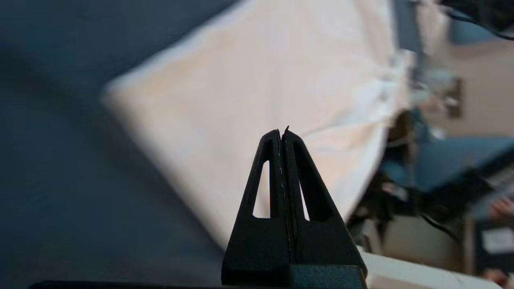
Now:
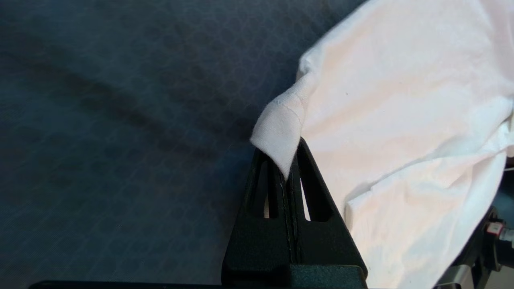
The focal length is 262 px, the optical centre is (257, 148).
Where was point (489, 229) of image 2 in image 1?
[382, 188]
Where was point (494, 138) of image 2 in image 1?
[374, 111]
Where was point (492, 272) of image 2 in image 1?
[389, 222]
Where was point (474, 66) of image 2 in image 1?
[351, 52]
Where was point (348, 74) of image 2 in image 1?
[244, 53]
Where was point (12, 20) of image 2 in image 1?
out of view
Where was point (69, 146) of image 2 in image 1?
out of view
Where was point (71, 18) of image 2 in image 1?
out of view
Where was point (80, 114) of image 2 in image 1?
out of view
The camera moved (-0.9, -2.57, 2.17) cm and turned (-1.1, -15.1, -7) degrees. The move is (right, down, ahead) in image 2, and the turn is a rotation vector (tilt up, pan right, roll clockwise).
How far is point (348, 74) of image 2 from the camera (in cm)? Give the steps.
Match in image 1: (244, 53)
Lens distortion: small
Without the rotation = (244, 53) rotated by (1.1, 15.1, 7) degrees = (327, 48)
Disparity in y = 48 - 74 = -26 px
Pixels from centre = 48 - 148 = -100 px
Depth = (focal length × move down - pixels from centre × move ahead) / disparity = (262 × (-2.57) - (-100) × 2.17) / (-26) = (-673.34 - (-217)) / (-26) = -456.34 / (-26) = 17.6 cm
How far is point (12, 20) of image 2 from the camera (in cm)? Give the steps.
Match in image 1: out of view, so can't triangulate
Depth ≈ 7.9 cm
